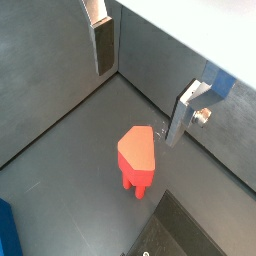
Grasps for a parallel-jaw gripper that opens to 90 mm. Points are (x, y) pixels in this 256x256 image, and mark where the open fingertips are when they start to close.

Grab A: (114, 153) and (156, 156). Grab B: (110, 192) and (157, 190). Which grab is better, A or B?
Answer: A

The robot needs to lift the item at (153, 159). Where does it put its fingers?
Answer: [[111, 157], [159, 163]]

